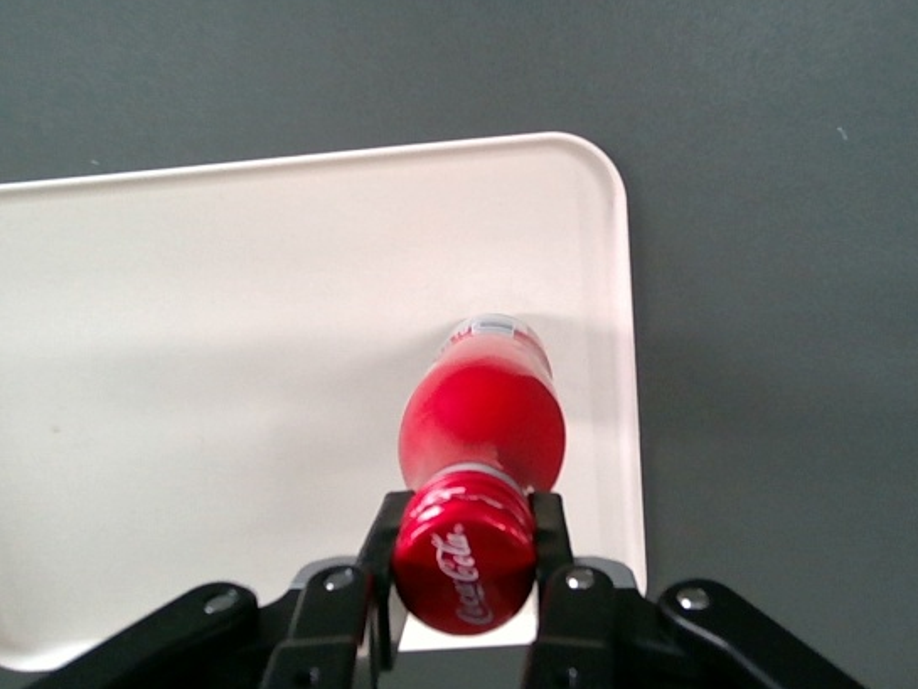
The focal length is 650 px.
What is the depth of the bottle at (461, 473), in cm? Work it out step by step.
True size ≈ 4.3 cm
Edges: (401, 470), (554, 478)
Apparent size = sqrt((554 - 401)^2 + (478 - 470)^2) = 153 px
Depth = focal length * true size / apparent size = 650 * 4.3 / 153 = 18.3 cm
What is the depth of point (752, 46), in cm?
30.5
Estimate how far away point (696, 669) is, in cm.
9.3
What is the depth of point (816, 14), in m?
0.302
